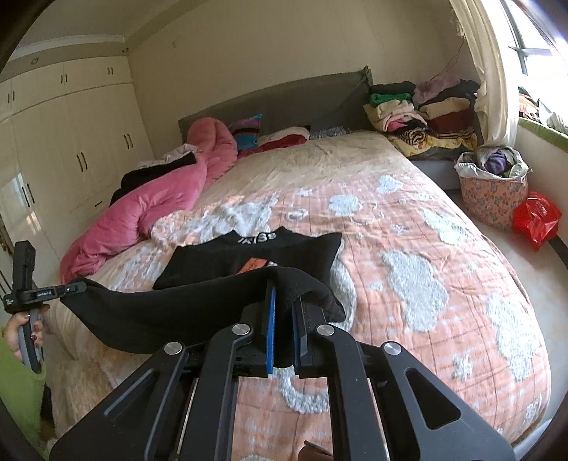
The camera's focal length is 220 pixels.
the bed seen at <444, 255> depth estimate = 308 millimeters
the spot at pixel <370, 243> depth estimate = 405 millimeters
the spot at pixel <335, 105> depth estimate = 1728 millimeters
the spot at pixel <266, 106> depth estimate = 1853 millimeters
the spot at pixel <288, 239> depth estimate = 471 millimeters
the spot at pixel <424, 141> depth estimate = 1197 millimeters
